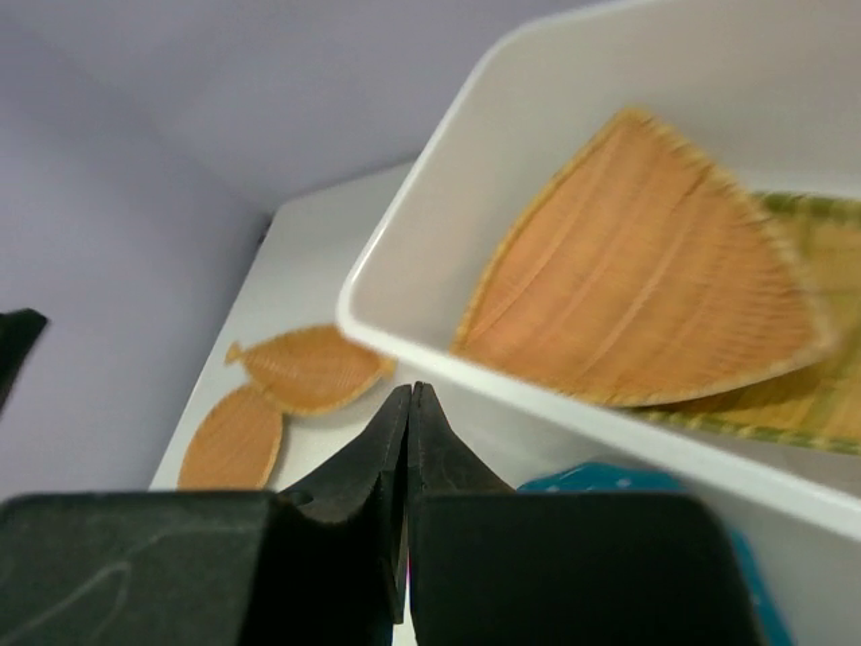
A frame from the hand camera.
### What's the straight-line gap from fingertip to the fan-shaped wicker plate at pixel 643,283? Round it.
10 inches.

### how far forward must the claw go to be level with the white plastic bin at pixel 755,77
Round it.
10 inches.

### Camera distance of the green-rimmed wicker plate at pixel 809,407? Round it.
11 inches.

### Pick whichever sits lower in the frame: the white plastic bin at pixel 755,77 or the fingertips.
The fingertips.

